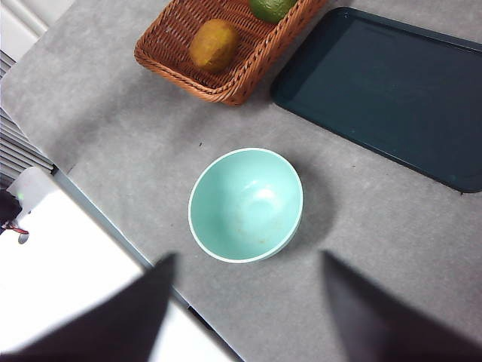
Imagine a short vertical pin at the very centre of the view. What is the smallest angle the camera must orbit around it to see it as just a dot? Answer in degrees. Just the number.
31
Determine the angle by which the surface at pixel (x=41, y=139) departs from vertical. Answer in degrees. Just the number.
90
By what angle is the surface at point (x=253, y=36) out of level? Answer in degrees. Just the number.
2
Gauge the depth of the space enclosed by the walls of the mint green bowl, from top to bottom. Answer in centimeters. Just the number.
5.6
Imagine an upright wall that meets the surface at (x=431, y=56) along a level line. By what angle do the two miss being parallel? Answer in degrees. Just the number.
90
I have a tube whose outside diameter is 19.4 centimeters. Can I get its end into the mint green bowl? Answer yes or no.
no
